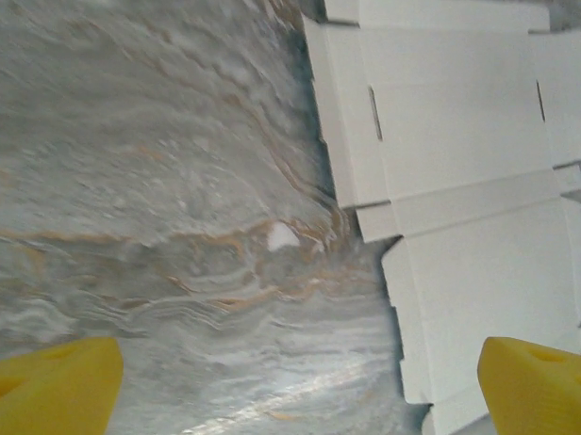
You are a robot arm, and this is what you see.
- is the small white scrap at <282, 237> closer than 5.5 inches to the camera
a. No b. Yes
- a
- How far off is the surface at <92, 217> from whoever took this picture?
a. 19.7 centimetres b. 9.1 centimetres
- a
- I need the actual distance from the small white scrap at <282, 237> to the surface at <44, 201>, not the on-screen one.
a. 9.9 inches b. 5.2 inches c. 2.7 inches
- b
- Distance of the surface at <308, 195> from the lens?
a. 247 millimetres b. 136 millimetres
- a
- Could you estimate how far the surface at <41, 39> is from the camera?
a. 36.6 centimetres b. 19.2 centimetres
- b
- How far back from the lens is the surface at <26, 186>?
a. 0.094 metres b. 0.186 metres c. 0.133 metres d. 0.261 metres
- b
